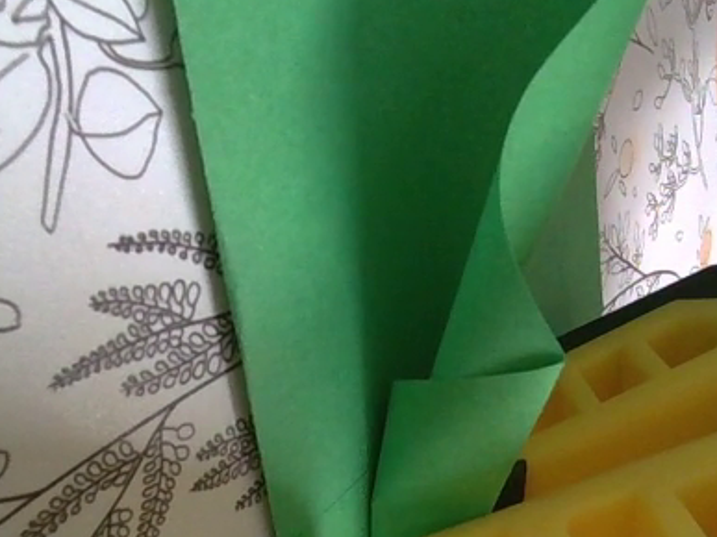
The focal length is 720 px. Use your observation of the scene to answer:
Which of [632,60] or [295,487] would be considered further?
[632,60]

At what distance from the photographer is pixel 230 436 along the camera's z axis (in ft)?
0.26

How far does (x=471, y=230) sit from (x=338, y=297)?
2.3 cm

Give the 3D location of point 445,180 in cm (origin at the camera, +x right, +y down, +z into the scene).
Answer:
(1.1, -1.1, 9.3)

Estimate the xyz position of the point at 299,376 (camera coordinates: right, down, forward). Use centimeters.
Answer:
(-0.7, 1.3, 8.4)

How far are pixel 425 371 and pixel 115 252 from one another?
0.159 feet

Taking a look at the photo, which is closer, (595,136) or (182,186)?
(182,186)

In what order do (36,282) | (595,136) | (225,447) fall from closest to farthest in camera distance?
1. (36,282)
2. (225,447)
3. (595,136)

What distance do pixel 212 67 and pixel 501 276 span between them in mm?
42

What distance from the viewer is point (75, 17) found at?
0.06 meters

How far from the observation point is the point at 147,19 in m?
0.07

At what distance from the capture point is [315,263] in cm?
8.3

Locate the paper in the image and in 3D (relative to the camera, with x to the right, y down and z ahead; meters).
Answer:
[347,169], at (-0.001, -0.011, 0.084)

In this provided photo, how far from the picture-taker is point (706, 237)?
9.85 inches

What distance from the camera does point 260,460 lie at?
8.5 centimetres

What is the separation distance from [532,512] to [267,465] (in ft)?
0.12

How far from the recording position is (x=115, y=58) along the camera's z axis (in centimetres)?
6.5

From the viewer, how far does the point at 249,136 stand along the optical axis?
2.96 inches
